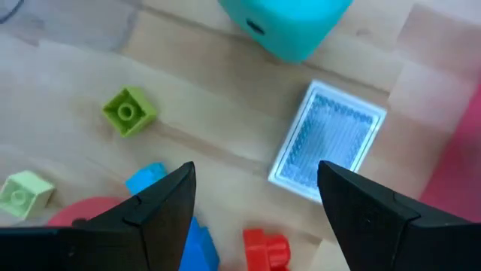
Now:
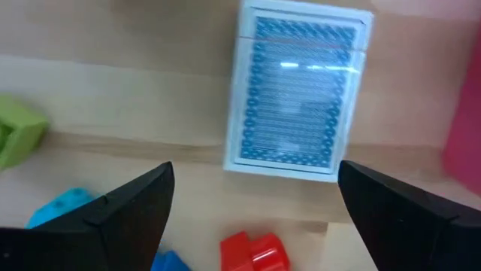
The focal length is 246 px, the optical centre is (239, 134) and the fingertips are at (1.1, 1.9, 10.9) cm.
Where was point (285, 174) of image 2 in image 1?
[304, 194]
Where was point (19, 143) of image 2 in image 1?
[141, 123]
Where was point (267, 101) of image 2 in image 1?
[308, 144]
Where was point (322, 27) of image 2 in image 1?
[354, 111]
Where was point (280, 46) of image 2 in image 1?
[326, 115]
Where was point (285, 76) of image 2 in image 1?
[324, 133]
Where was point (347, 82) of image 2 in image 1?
[361, 147]
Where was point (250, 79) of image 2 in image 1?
[301, 128]
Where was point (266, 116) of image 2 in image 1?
[304, 153]
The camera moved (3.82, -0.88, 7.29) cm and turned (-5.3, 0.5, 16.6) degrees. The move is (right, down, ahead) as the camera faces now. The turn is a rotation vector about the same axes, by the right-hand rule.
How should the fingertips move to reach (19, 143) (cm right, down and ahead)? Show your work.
In image 1: (141, 123)
Lens distortion: small
Corrected for the turn = (141, 123) rotated by (5.3, -0.5, -16.6) degrees = (136, 129)
Parallax in x = 136 - 19 = 117 px
Pixels from centre = 136 - 239 = -103 px
Depth = (focal length × move right - pixels from centre × move ahead) / parallax = (246 × 3.82 - (-103) × 7.29) / 117 = (939.72 - (-750.87)) / 117 = 1690.59 / 117 = 14.4 cm
Right of the camera ≈ -13.1 cm
Down from the camera ≈ 0.5 cm
Offset = (right, down, depth) - fingertips = (-13.1, 0.5, 14.4) - (1.1, 1.9, 10.9) = (-14.2, -1.4, 3.5) cm
Is that point where the fingertips would close? no
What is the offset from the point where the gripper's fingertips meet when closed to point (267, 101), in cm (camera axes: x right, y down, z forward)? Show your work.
In image 1: (308, 144)
Lens distortion: small
Corrected for the turn = (308, 144) rotated by (5.3, -0.5, -16.6) degrees = (303, 102)
Parallax in x = 303 - 267 = 36 px
Pixels from centre = 303 - 239 = 64 px
Depth = (focal length × move right - pixels from centre × move ahead) / parallax = (246 × 3.82 - 64 × 7.29) / 36 = (939.72 - 466.56) / 36 = 473.16 / 36 = 13.1 cm
Right of the camera = (x - centre x) × depth / focal length = (267 - 239) × 13.1 / 246 = 1.5 cm
Down from the camera = (y - centre y) × depth / focal length = (101 - 134) × 13.1 / 246 = -1.8 cm
Offset = (right, down, depth) - fingertips = (1.5, -1.8, 13.1) - (1.1, 1.9, 10.9) = (0.4, -3.7, 2.2) cm
Is that point where the fingertips would close? no
